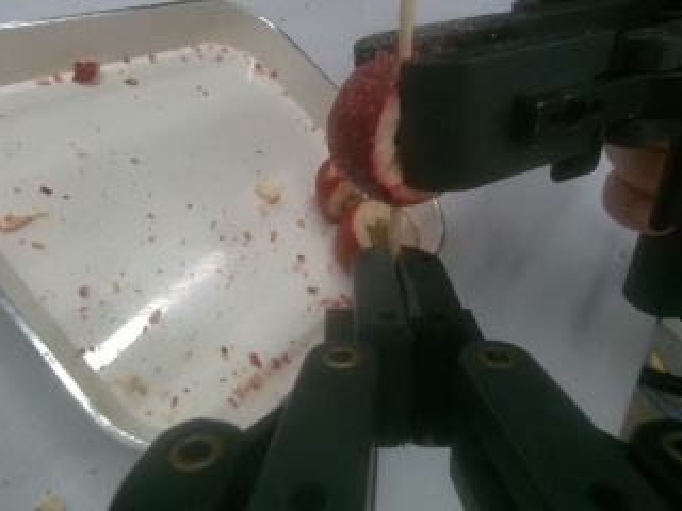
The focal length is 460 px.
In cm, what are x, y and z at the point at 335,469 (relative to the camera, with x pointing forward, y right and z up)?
(5.0, -0.1, -2.3)

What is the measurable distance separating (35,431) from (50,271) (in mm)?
44

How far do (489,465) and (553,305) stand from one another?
0.621ft

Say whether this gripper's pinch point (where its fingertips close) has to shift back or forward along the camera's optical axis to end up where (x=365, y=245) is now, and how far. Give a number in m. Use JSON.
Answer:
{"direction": "forward", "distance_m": 0.055}

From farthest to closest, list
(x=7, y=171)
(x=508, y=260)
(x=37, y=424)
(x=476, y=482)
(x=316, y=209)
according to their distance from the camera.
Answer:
1. (x=508, y=260)
2. (x=316, y=209)
3. (x=7, y=171)
4. (x=37, y=424)
5. (x=476, y=482)

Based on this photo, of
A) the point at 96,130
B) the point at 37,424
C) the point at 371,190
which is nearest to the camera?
the point at 371,190

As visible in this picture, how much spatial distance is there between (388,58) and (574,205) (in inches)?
9.47

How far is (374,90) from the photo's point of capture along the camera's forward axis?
0.082 metres

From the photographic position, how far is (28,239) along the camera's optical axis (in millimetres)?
136

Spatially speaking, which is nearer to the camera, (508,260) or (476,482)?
(476,482)

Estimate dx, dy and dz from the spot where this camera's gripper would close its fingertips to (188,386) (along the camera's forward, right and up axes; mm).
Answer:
(22, -56, -31)

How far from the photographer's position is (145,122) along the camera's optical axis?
174 mm

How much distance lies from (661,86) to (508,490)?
2.89 inches

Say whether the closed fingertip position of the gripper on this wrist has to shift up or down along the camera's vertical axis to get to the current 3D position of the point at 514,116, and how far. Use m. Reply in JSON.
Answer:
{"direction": "up", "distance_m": 0.032}

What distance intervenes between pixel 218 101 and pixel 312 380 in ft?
0.528

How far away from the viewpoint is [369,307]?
8.2cm

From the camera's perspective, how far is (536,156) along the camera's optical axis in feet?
0.285

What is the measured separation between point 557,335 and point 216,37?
211mm

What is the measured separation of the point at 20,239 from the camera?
0.443 feet

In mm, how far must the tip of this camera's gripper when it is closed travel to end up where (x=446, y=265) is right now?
104

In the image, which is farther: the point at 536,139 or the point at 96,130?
the point at 96,130

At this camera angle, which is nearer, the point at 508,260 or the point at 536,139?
the point at 536,139

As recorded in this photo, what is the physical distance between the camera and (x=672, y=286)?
160 mm

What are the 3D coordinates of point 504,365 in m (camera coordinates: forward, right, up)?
(0.067, 0.024, -0.016)

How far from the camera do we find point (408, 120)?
0.080 m

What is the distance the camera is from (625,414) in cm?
21.6

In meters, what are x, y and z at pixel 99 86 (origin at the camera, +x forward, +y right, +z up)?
(0.173, -0.090, 0.063)
